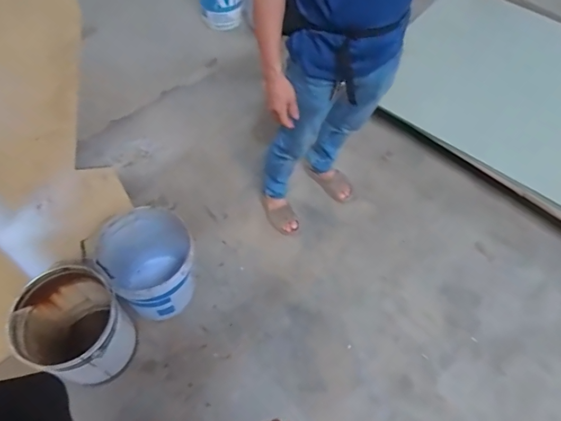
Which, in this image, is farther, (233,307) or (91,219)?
(233,307)

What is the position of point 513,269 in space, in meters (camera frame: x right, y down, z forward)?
(0.918, 0.233, 1.686)

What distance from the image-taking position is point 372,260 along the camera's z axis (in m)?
1.696

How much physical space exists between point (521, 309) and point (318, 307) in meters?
0.767

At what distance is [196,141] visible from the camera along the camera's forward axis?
205.7 cm

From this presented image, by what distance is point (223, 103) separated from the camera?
2.124m

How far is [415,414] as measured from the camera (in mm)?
1356

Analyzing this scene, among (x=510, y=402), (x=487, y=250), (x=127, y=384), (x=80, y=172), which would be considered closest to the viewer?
(x=80, y=172)

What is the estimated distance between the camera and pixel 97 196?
126.2cm

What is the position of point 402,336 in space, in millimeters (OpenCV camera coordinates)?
(432, 450, 1501)

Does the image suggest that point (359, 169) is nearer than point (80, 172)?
No

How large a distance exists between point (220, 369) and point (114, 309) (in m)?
0.461

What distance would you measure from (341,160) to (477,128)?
1201mm

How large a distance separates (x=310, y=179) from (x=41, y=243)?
41.23 inches

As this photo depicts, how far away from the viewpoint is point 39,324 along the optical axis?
125.5 centimetres

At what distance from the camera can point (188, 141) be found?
2062mm

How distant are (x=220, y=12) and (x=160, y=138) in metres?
0.881

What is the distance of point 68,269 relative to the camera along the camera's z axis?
1201mm

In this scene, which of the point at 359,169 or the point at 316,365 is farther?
the point at 359,169

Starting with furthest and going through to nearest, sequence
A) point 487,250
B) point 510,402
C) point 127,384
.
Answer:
point 487,250, point 510,402, point 127,384

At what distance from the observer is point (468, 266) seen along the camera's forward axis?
1.720m

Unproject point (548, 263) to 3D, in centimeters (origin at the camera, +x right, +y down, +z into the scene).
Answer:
(103.9, 20.5, 166.6)

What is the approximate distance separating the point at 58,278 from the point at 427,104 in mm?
2190
